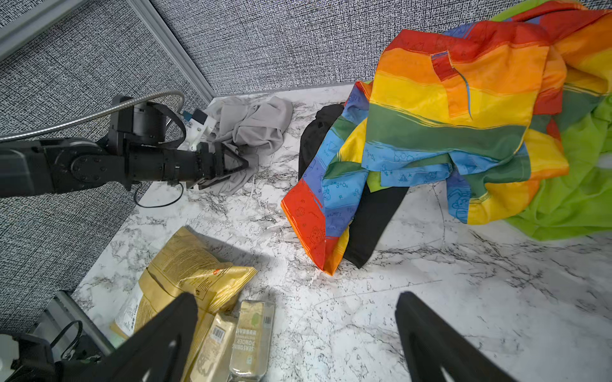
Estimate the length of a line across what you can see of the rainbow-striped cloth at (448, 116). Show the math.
Actual size ~ 29.4 cm
Edges: (421, 32), (483, 223)
Size in pixels = sqrt((483 - 421)**2 + (223 - 32)**2) = 201 px
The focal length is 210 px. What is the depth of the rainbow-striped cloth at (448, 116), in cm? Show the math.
Depth = focal length * actual size / size in pixels = 210 * 29.4 / 201 = 30.7 cm
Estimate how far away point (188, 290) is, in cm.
32.5
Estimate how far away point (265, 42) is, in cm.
62.8
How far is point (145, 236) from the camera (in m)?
0.561
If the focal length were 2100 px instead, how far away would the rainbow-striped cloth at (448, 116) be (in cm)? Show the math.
Depth = focal length * actual size / size in pixels = 2100 * 29.4 / 201 = 307.2 cm
